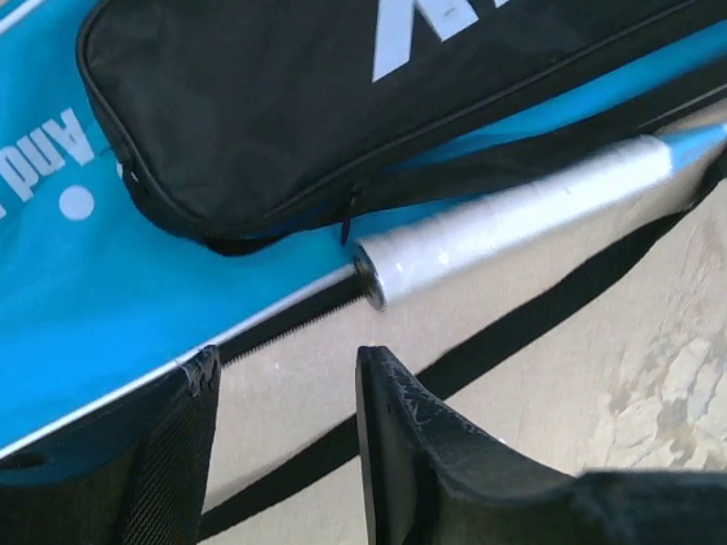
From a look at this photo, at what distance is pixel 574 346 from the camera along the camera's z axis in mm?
309

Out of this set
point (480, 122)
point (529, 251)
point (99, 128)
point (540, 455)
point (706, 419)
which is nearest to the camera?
point (99, 128)

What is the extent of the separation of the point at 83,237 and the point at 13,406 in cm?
6.9

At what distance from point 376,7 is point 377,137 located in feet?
0.15

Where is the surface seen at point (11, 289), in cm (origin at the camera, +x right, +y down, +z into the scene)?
(-12.7, 0.6, 19.3)

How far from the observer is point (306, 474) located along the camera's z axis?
0.26m

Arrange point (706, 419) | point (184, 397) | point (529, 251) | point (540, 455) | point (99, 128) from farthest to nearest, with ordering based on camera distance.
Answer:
point (706, 419), point (540, 455), point (529, 251), point (99, 128), point (184, 397)

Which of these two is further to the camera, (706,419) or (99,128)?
(706,419)

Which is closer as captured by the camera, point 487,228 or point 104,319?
point 104,319

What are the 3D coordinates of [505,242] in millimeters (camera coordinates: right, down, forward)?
(59, -13, 239)

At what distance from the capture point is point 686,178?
0.32 m

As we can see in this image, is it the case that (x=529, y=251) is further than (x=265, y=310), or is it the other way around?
(x=529, y=251)

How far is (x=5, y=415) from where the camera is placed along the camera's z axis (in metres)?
0.20

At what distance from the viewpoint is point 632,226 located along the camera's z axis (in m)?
0.31

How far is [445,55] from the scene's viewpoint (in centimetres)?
20.4

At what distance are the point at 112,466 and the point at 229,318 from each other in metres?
0.16

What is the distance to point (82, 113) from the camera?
19.1 cm

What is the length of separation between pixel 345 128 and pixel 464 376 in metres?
0.14

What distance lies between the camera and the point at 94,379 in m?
0.21

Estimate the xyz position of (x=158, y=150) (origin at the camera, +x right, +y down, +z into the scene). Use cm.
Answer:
(-6.9, -4.1, 18.3)

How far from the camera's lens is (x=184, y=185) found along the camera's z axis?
0.19 meters

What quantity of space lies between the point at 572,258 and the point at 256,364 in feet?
0.56

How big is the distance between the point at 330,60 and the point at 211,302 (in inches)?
4.07
